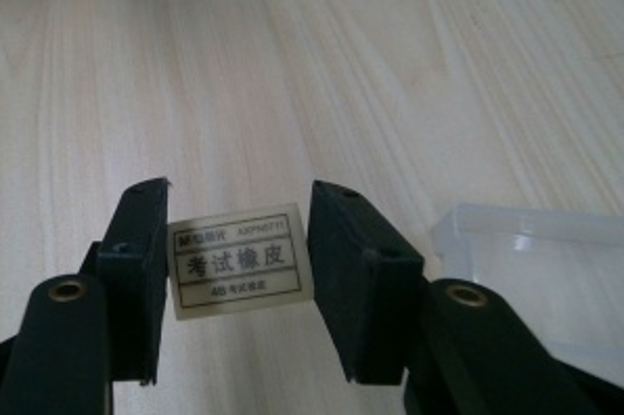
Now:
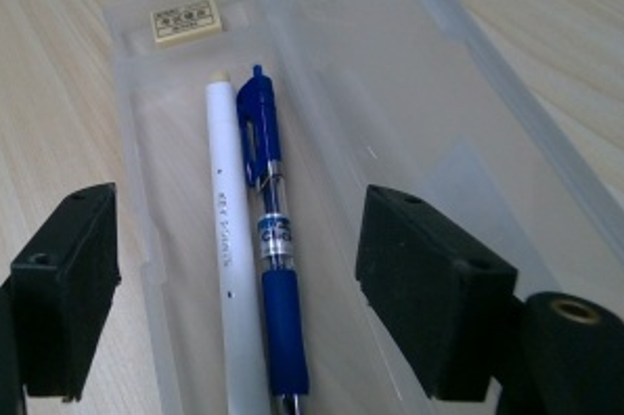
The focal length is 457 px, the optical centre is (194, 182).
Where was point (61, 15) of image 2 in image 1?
[350, 150]
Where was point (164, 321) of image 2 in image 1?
out of view
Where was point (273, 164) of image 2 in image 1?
out of view
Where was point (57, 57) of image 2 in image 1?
hidden
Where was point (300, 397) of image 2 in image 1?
out of view
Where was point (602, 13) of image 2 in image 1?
out of view
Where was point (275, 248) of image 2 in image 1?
out of view
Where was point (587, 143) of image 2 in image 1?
out of view
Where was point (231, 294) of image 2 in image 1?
out of view
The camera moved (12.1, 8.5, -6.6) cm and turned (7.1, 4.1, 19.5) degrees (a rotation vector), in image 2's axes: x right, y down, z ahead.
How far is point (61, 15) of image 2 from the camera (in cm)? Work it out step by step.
In image 1: (350, 150)
Lens distortion: small
With the camera's turn undone = (350, 150) rotated by (-7.1, -4.1, -19.5) degrees = (304, 162)
Disparity in x = 304 − 61 = 243 px
Pixels from centre = 304 − 194 = 110 px
Depth = (focal length × move right − pixels from centre × move ahead) / disparity = (457 × 12.1 − 110 × (-6.6)) / 243 = (5529.7 − (-726)) / 243 = 6255.7 / 243 = 25.7 cm
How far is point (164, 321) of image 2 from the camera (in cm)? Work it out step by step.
In image 1: out of view, so can't triangulate
Depth ≈ 16.3 cm
